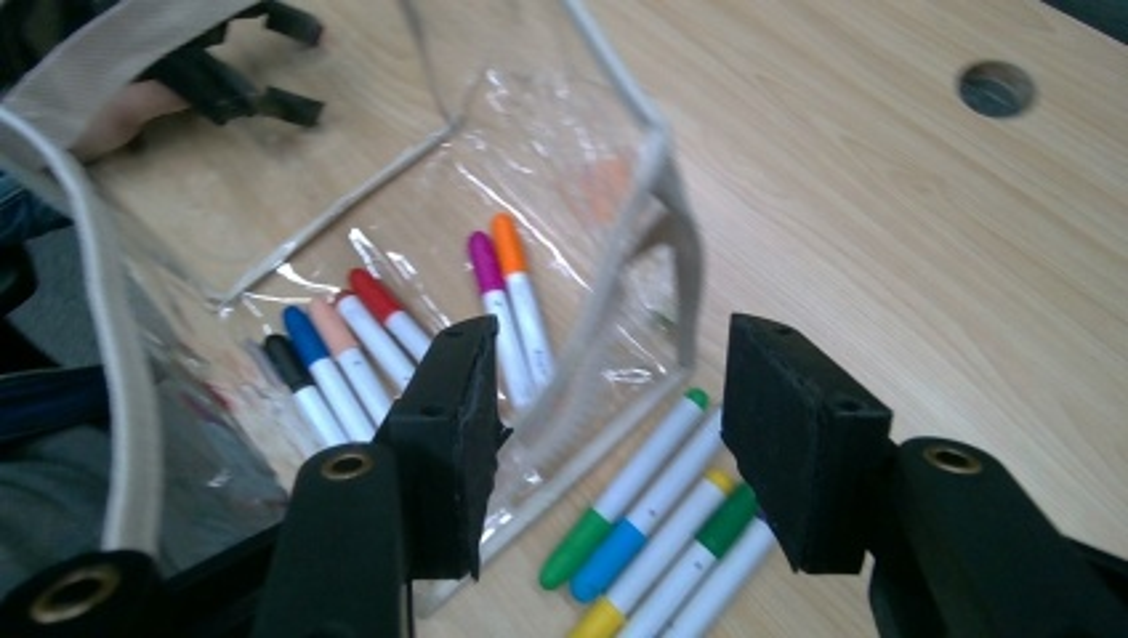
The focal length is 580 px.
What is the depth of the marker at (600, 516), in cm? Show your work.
Actual size ≈ 13.5 cm
Opposite edges: (544, 586), (704, 391)
Size in the image = √((704 - 544)² + (586 - 391)²) = 252 px
Distance = focal length × actual size / size in the image = 580 × 13.5 / 252 = 31.1 cm
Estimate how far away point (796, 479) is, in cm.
7.7
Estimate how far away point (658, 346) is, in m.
0.348
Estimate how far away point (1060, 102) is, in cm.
38.6
